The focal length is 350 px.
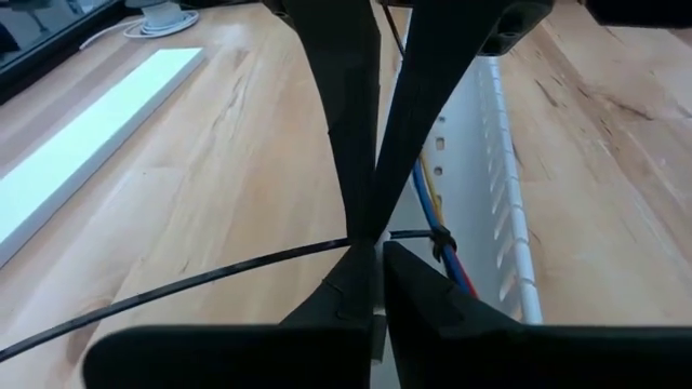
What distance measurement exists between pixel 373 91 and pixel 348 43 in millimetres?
15

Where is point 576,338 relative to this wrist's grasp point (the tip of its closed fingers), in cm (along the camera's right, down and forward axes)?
(1.3, -0.5, -7.4)

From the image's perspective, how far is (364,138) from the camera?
94 mm

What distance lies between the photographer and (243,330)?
3.5cm

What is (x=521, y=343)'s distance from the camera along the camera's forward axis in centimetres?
3.7

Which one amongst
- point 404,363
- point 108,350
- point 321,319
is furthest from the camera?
point 404,363

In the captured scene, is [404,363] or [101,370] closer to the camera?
[101,370]

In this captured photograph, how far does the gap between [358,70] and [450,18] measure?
0.027 m

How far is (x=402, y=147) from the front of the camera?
92 millimetres

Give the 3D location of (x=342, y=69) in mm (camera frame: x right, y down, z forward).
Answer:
(-2, -36, 98)

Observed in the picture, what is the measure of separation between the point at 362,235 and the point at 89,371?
7.2 centimetres

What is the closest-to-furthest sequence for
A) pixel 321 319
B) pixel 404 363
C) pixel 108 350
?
pixel 108 350 < pixel 321 319 < pixel 404 363

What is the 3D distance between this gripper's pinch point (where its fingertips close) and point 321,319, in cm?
5.2

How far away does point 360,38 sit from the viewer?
96mm

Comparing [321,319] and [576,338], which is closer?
[576,338]

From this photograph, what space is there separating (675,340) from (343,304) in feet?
0.151

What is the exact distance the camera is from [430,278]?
78 millimetres

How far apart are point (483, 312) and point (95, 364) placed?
0.057 meters

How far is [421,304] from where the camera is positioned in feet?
0.224

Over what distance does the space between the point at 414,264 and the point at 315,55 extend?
0.205 feet

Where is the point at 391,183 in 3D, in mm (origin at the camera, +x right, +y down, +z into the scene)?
(12, -4, 94)

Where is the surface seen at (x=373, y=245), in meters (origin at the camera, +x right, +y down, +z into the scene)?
(0.007, 0.014, 0.100)

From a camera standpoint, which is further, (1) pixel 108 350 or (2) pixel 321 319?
(2) pixel 321 319

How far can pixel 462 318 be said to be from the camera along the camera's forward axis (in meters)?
0.061

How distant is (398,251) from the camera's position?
96 millimetres
